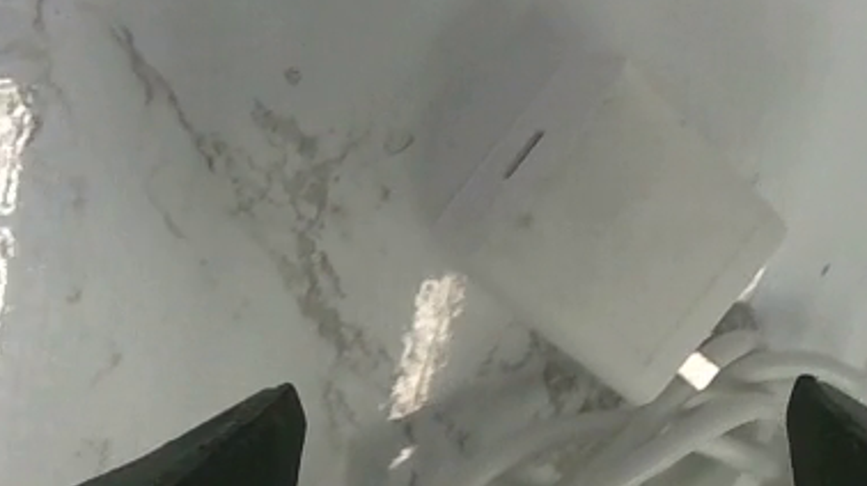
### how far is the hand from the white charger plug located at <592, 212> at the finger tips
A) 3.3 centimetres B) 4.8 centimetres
B

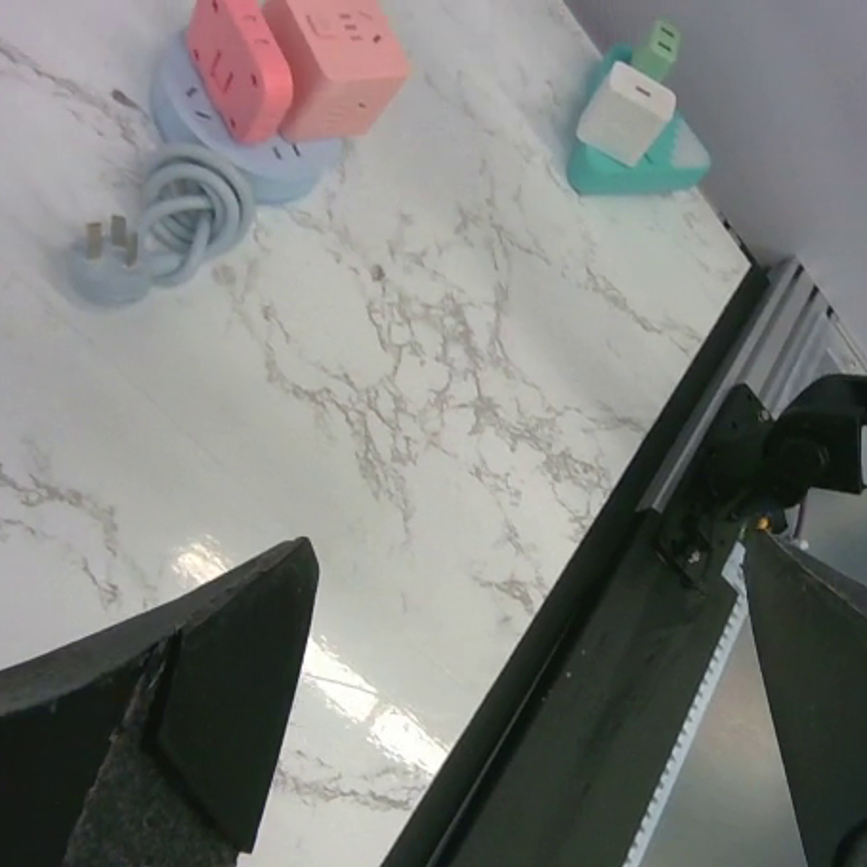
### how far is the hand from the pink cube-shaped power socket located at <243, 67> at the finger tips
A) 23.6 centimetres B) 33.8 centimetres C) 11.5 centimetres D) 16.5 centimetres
B

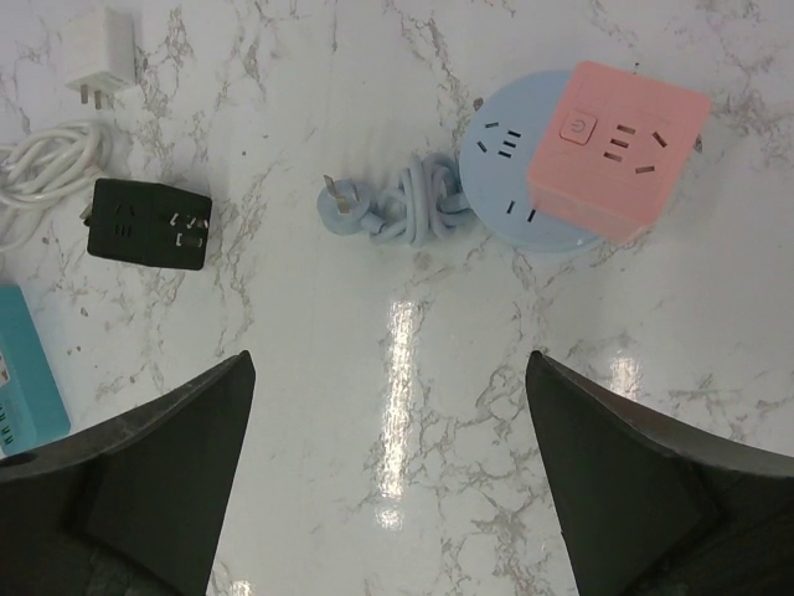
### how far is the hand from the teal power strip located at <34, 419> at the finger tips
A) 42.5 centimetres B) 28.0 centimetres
A

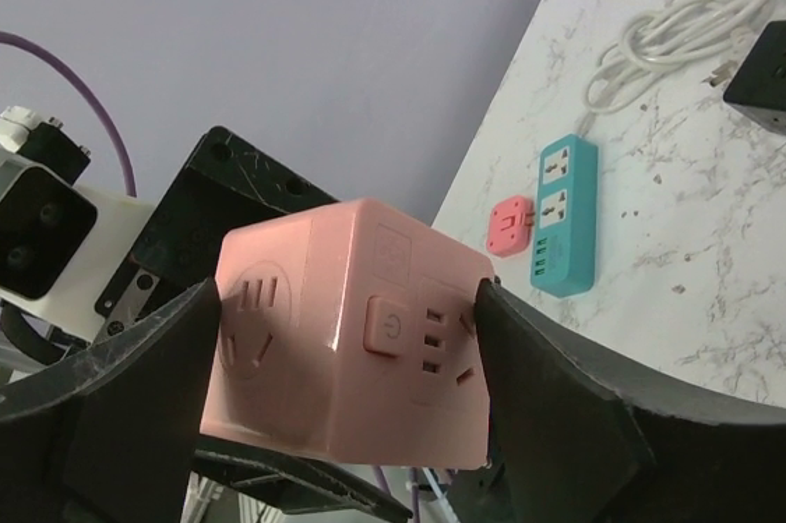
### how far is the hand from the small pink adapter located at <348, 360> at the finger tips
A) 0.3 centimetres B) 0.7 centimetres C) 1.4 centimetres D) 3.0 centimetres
D

